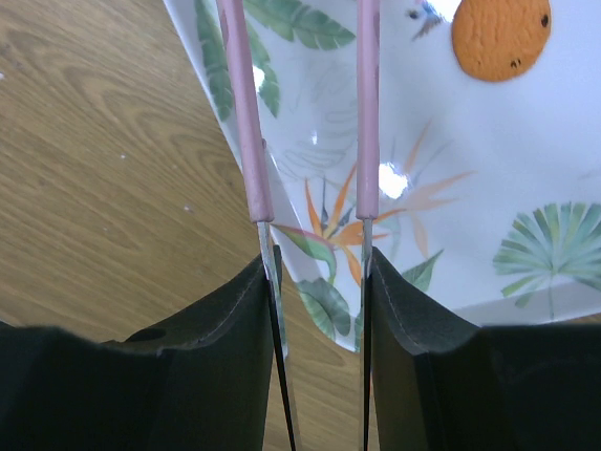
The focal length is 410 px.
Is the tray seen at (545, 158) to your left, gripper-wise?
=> No.
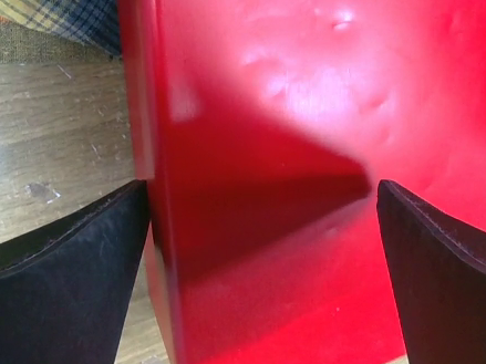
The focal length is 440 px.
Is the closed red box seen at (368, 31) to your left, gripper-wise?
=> No.
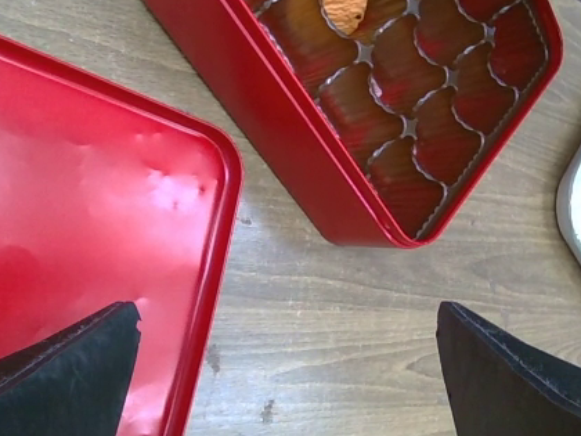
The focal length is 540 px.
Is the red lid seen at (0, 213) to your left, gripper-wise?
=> Yes.
